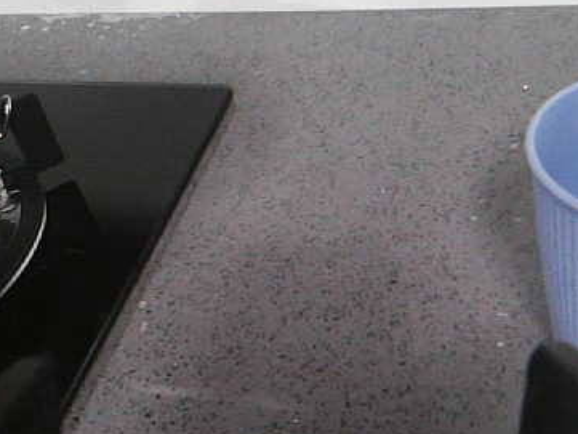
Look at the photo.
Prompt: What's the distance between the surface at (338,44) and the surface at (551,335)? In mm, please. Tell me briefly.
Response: The distance separating the surface at (338,44) and the surface at (551,335) is roughly 262 mm.

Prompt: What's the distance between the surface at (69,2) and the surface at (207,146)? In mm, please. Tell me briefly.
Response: The distance separating the surface at (69,2) and the surface at (207,146) is roughly 225 mm.

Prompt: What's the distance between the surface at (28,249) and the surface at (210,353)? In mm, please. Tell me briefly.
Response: The distance separating the surface at (28,249) and the surface at (210,353) is roughly 121 mm.

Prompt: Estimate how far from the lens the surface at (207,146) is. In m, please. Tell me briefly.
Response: The z-distance from the camera to the surface at (207,146) is 0.468 m.

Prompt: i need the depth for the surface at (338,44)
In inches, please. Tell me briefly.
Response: From the lens, the surface at (338,44) is about 20.5 in away.

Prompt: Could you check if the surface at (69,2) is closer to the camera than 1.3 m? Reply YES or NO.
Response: YES

